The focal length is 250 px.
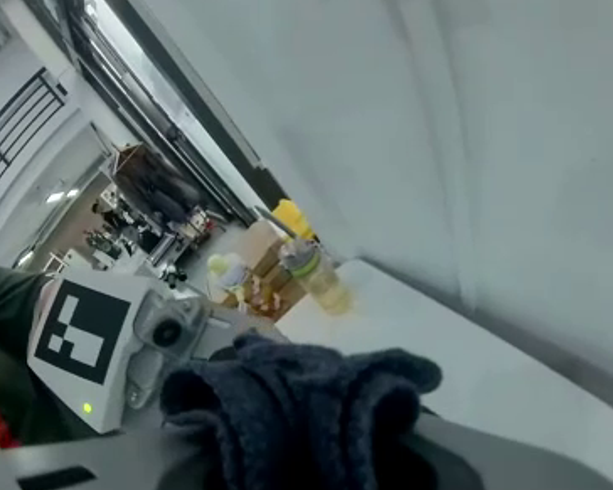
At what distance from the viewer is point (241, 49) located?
12.69 inches

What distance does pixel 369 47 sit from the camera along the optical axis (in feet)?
0.71

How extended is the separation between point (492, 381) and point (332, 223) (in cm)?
42.1

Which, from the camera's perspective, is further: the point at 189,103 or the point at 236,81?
the point at 189,103

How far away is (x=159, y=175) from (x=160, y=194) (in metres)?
0.21

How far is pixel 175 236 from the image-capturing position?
3.16 meters

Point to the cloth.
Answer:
[295,421]

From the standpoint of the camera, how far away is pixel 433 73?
19.2 cm

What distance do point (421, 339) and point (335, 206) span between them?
0.29 meters

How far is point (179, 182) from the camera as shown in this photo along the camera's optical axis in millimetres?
2779

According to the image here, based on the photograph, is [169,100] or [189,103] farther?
[169,100]

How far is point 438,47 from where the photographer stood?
0.17 meters

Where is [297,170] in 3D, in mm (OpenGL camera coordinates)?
(-19, 143, -486)

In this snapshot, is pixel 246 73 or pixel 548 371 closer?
pixel 548 371

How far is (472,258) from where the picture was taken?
331 millimetres

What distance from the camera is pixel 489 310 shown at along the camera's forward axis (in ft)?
1.26

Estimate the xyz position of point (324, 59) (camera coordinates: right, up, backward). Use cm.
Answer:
(1.6, 21.2, -26.1)

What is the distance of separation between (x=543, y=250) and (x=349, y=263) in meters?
0.40
